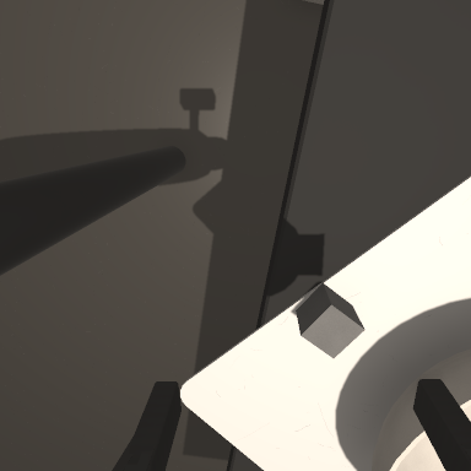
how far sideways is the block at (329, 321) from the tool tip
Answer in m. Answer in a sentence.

With respect to the gripper tips, the lateral displacement of the block at (329, 321) is 0.029 m right.

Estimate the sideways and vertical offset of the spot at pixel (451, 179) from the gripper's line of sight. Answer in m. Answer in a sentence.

Aligning the claw with the spot at pixel (451, 179) in the gripper frame takes 0.101 m right and 0.045 m up.

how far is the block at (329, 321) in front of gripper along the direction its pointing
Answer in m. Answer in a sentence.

Measured along the approach axis, the fingertips are short of the block at (329, 321) by 0.082 m.

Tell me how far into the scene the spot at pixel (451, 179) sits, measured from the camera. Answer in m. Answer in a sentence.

Looking through the camera, the spot at pixel (451, 179) is about 0.184 m away.

